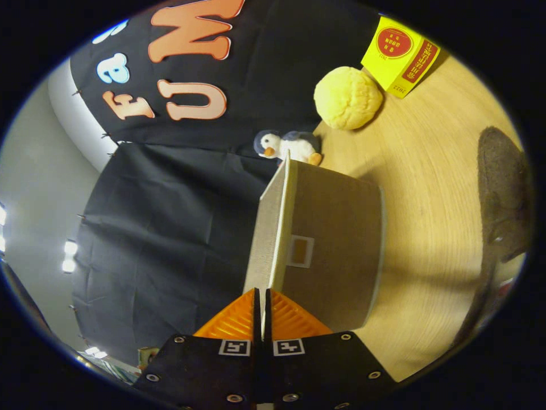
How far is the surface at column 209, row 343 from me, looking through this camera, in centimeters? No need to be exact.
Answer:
The z-distance from the camera to the surface at column 209, row 343 is 6 centimeters.
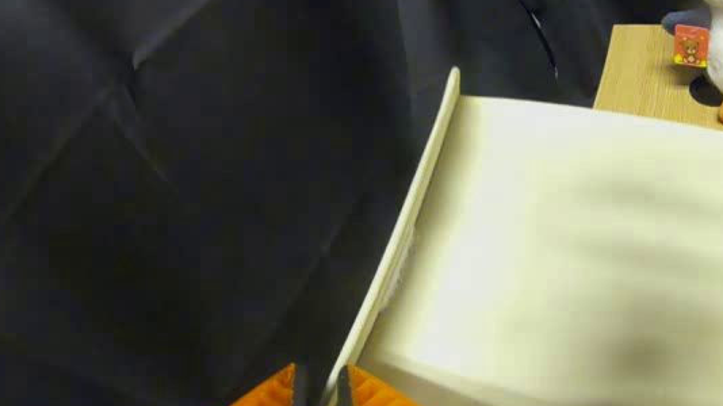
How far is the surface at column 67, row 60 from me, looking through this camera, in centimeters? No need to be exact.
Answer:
The z-distance from the camera to the surface at column 67, row 60 is 40 centimeters.
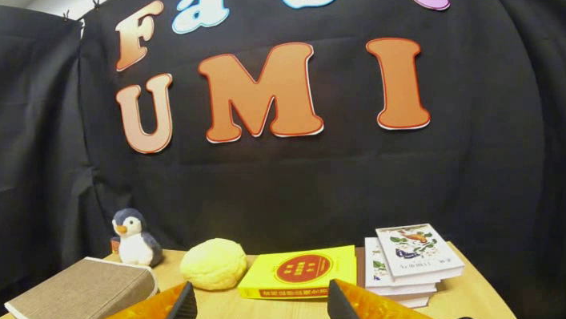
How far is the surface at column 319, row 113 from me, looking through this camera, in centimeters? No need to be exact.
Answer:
The z-distance from the camera to the surface at column 319, row 113 is 74 centimeters.
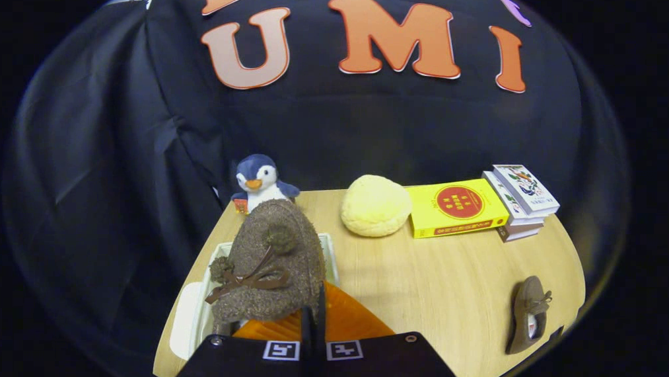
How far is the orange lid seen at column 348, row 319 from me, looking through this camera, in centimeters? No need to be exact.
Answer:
The z-distance from the camera to the orange lid seen at column 348, row 319 is 9 centimeters.
